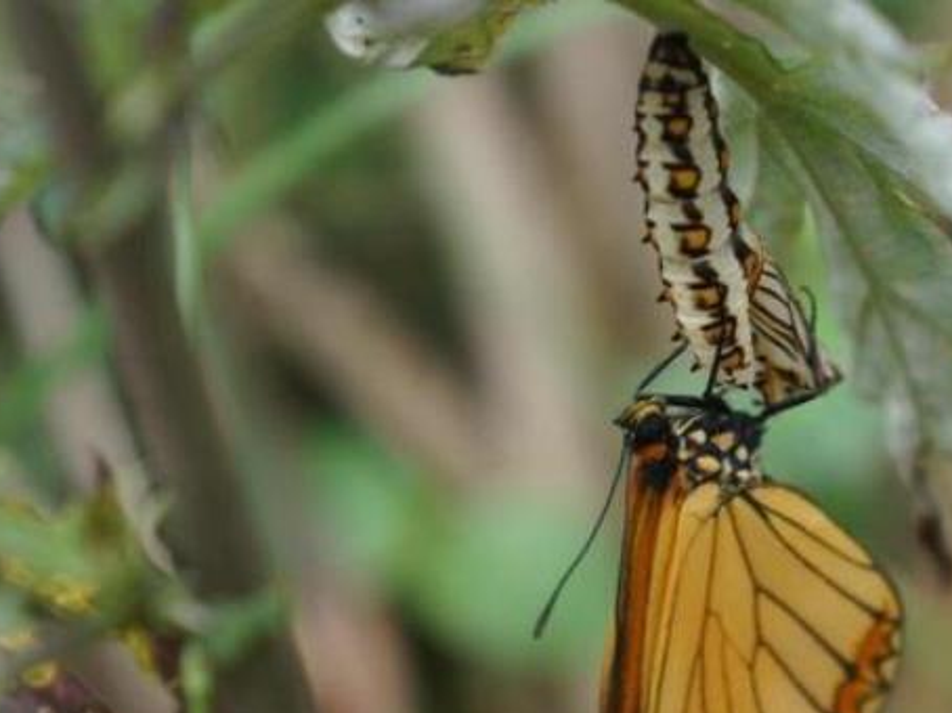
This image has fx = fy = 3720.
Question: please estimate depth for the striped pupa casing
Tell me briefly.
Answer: Around 20.0 centimeters.

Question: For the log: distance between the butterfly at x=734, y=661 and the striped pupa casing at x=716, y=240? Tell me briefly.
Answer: 4.9 centimeters or so.

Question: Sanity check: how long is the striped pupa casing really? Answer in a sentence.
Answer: It measures roughly 2.0 centimeters.

